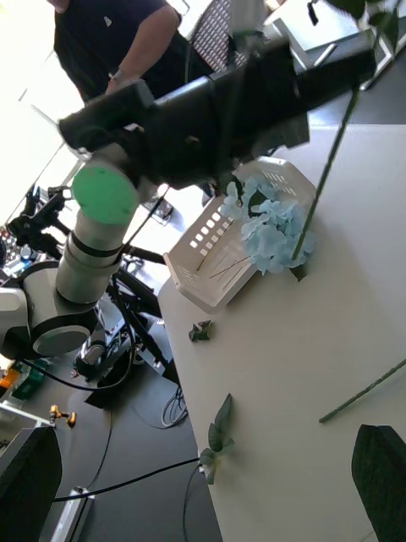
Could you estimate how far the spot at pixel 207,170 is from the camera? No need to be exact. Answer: 12in
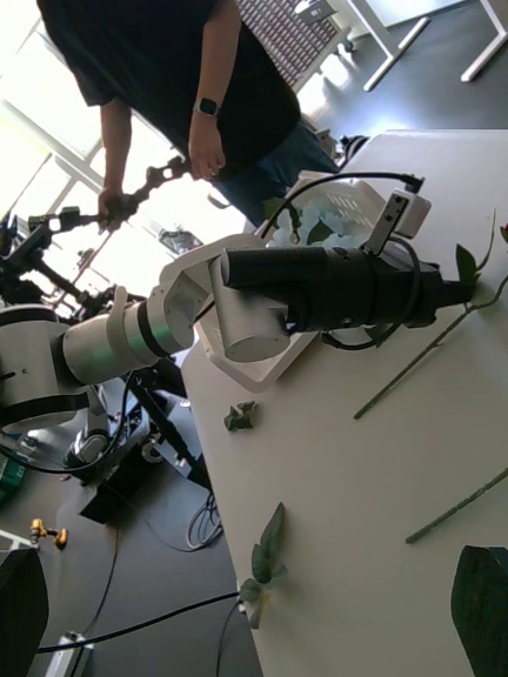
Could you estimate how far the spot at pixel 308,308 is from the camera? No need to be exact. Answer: 18in
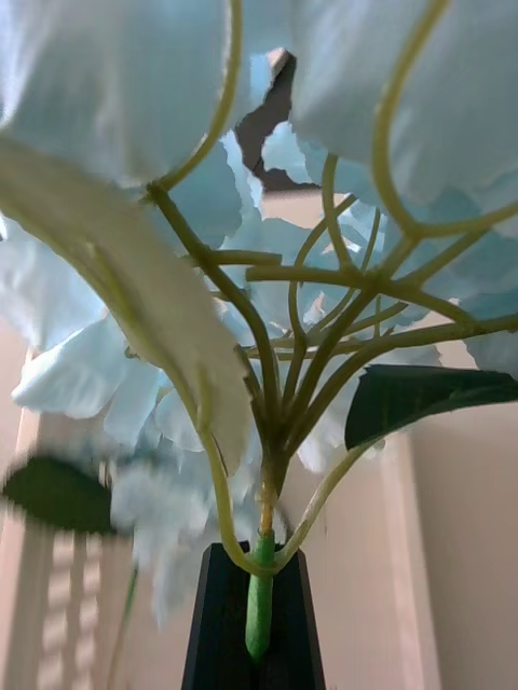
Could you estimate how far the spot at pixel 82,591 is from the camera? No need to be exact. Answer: 13in
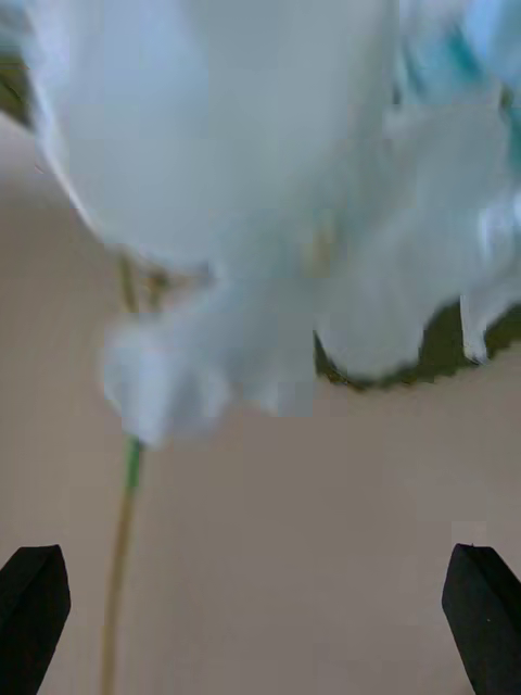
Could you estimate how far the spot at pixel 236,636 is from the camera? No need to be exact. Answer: 5in
